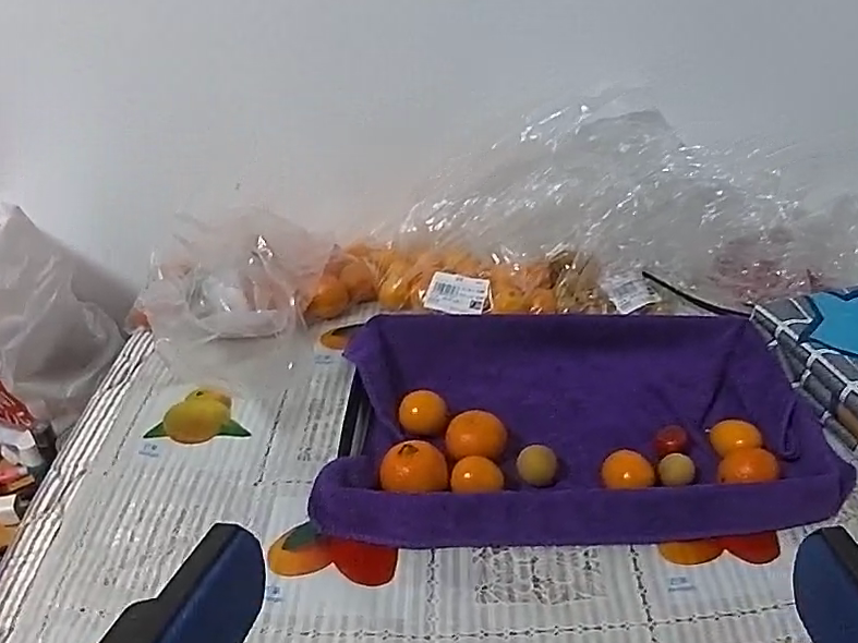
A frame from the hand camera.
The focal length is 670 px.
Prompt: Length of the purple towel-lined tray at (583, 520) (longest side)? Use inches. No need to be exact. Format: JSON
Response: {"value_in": 13}

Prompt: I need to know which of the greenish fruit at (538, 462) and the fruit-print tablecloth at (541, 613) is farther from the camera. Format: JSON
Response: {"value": "greenish fruit"}

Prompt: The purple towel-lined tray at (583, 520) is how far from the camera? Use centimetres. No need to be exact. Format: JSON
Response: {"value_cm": 39}

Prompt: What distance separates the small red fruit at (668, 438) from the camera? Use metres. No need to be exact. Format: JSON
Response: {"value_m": 0.46}

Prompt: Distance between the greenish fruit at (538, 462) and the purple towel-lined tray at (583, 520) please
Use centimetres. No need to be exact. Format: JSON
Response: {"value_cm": 6}

